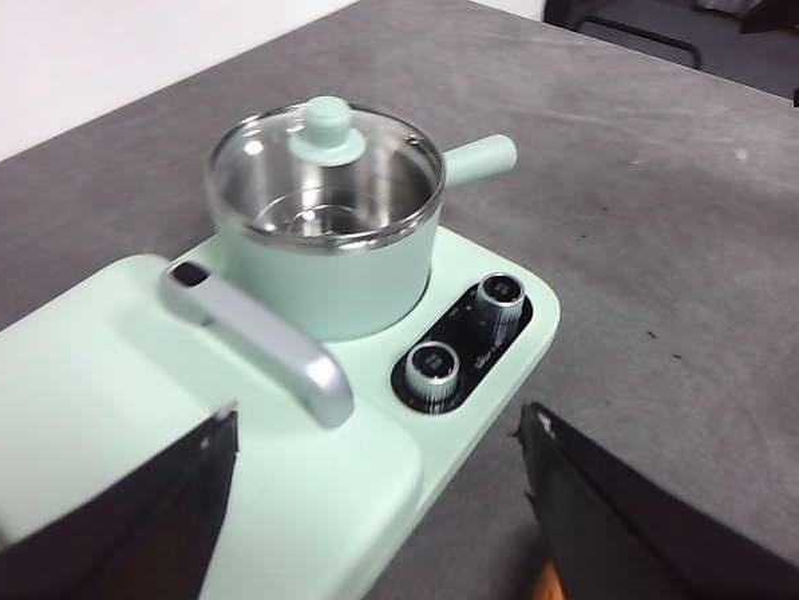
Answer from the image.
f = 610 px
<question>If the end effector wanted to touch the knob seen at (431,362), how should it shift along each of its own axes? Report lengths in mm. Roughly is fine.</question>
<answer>31 right / 111 down / 233 forward</answer>
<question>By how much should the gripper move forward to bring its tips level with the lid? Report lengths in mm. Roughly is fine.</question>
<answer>280</answer>
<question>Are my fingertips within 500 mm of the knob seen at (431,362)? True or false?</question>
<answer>true</answer>
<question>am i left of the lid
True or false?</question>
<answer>false</answer>
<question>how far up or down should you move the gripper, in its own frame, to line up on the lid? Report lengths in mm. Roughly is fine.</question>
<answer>9 up</answer>
